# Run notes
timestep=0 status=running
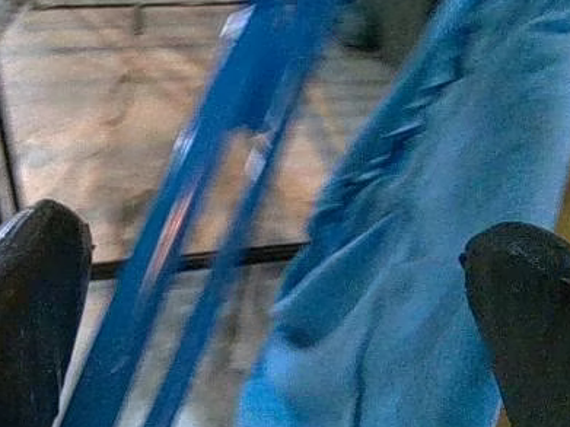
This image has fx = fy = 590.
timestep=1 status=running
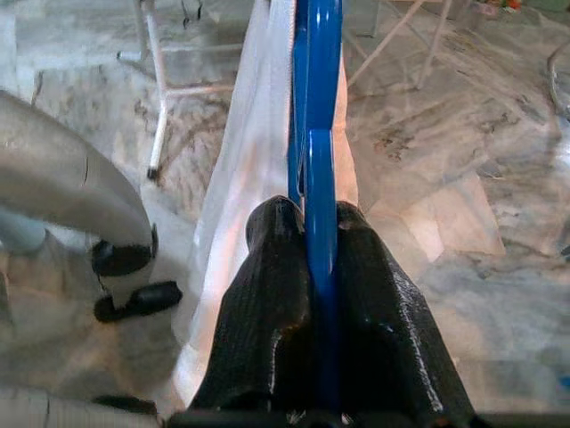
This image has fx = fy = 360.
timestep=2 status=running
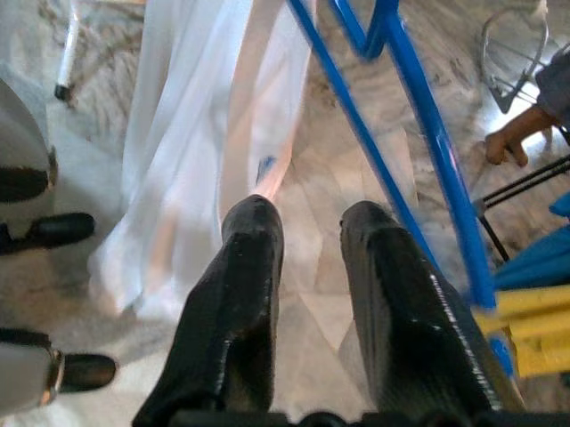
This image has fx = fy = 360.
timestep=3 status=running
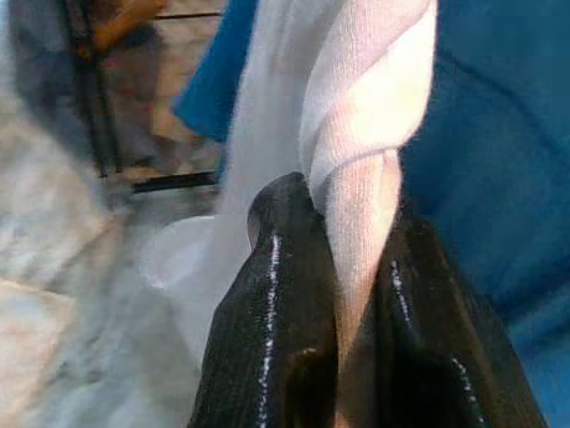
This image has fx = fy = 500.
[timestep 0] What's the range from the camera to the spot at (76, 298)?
3.4 inches.
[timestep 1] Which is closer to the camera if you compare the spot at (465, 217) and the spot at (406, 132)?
The spot at (465, 217).
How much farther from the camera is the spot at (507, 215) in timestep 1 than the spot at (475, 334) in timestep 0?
41.6 inches.
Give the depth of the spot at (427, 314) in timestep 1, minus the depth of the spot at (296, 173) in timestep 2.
-39.1 inches.
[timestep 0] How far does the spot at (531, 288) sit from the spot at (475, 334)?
1.1 inches.
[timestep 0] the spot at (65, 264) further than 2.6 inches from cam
Yes.
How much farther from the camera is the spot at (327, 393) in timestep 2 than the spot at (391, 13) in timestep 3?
30.0 inches.
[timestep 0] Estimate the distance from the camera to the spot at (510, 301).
3.7 inches.
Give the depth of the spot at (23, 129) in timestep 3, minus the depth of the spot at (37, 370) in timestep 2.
25.2 inches.
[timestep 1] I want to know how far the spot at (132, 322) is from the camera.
33.0 inches.
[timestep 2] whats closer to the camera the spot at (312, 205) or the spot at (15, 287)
The spot at (15, 287).
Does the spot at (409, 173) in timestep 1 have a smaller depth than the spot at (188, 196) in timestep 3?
No.
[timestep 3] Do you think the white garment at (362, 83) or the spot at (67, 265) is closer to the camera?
The white garment at (362, 83).
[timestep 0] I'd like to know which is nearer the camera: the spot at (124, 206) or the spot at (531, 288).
The spot at (531, 288).
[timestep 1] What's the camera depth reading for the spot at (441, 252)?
41.4 inches.
